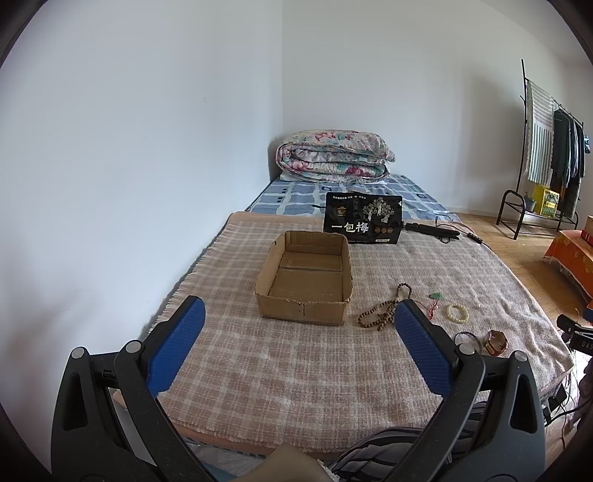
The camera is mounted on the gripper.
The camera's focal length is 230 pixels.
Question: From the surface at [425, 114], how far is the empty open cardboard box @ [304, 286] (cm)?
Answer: 185.3 cm

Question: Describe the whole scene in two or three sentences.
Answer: A bed with a checked beige cover stands against a white wall, with a cardboard box, a black package and several pieces of beaded or ring-shaped jewellery on it. A quilt sits at the far end, and a clothes rack stands on the wooden floor to the right. Two black gripper fingers with blue pads reach in from the bottom of the view.

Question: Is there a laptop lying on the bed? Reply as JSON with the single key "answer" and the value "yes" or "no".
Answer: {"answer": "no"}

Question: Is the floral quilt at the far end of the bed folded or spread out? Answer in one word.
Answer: Folded

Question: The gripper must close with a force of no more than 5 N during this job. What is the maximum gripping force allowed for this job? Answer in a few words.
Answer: 5 N

